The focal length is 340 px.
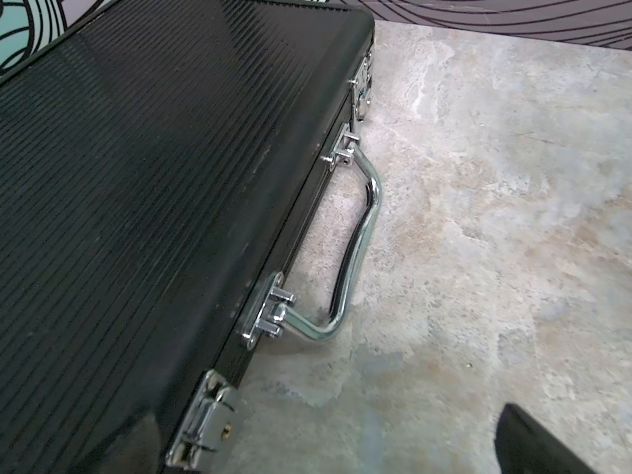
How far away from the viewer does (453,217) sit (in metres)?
0.210

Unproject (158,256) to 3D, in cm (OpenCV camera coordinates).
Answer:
(-6.2, 0.7, 13.5)

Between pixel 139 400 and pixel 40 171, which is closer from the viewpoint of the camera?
pixel 139 400

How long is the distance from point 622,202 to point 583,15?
0.734 ft

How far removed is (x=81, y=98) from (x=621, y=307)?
1.044 ft

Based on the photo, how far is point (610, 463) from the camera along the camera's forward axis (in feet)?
0.458

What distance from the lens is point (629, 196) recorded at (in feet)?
0.684

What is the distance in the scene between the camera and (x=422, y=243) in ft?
0.665

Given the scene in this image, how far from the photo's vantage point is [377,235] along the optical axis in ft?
0.680

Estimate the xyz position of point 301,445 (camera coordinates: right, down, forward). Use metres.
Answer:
(-0.006, 0.086, 0.152)

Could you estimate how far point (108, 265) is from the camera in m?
0.135

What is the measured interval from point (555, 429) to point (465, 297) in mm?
65

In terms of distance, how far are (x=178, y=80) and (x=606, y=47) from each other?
1.343 ft

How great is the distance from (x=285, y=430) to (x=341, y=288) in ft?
0.226

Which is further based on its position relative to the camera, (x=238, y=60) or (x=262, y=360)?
(x=238, y=60)

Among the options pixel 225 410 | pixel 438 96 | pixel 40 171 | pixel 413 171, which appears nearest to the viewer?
pixel 225 410

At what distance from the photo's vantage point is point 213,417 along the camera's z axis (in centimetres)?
12.2

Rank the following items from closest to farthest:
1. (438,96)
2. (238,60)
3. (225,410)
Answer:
(225,410) → (238,60) → (438,96)

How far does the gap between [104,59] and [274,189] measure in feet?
0.532

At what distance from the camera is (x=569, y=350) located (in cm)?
16.4

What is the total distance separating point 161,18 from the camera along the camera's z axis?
24.5 centimetres

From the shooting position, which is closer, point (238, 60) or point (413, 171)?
point (238, 60)

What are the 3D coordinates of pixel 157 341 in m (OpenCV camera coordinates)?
(-0.053, 0.033, 0.117)
